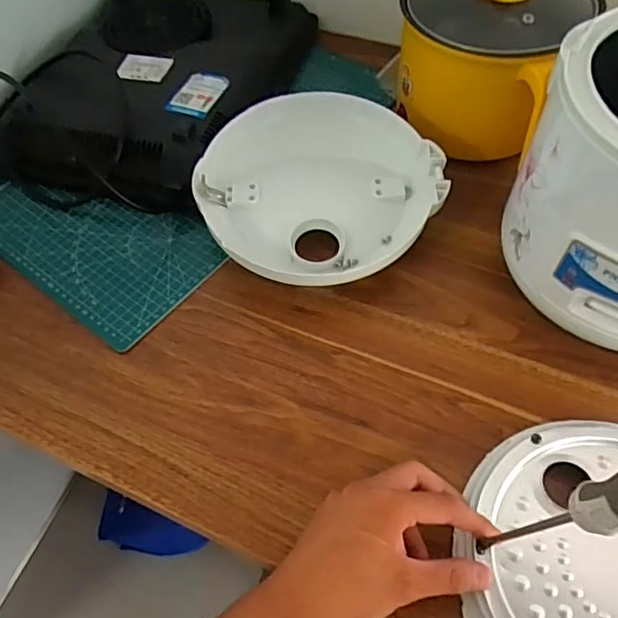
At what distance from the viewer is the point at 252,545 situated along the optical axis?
0.371m

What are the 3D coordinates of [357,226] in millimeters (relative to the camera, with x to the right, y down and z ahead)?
(43, -72, 494)

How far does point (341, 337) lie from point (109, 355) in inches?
7.69

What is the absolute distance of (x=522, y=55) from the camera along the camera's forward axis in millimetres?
479

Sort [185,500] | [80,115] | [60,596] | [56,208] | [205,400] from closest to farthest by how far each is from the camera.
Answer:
1. [185,500]
2. [205,400]
3. [56,208]
4. [80,115]
5. [60,596]

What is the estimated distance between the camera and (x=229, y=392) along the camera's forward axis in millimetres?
435

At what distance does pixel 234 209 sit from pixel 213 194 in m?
0.024

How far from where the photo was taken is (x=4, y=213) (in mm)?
553

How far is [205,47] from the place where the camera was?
0.633 metres

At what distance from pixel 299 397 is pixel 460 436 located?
0.124 meters

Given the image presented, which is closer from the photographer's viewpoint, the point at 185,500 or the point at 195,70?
the point at 185,500

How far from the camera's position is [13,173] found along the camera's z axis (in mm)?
576

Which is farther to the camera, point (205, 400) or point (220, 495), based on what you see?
point (205, 400)

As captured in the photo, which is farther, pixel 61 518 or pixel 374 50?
pixel 61 518

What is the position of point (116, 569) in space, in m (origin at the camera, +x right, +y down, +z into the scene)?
(-0.410, 0.555, 1.138)

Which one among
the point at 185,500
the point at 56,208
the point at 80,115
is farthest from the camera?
the point at 80,115

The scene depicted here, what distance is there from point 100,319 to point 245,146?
0.678ft

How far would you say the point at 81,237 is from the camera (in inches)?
20.81

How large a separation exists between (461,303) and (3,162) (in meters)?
0.489

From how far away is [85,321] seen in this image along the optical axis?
1.553ft

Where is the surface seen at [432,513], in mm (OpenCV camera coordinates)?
(74, 123, 333)

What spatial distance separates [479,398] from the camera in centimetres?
43.0

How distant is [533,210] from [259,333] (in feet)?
0.758
